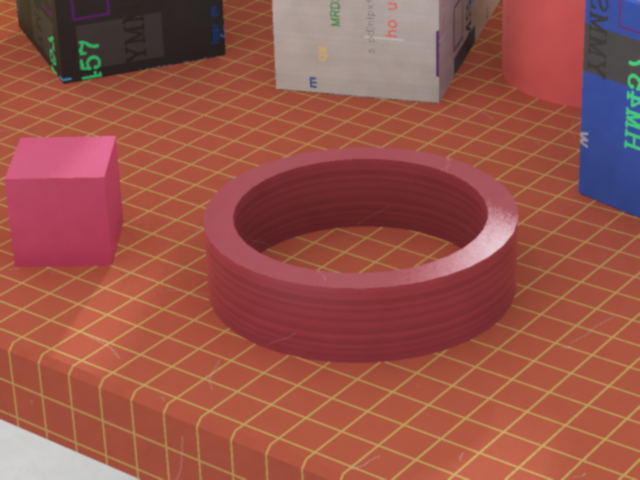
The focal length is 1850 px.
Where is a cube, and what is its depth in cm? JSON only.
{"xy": [64, 201], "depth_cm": 56.8}
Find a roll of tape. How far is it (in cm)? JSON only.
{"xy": [361, 301], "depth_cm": 51.2}
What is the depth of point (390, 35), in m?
0.675
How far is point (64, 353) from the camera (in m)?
0.531
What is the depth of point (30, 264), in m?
0.578
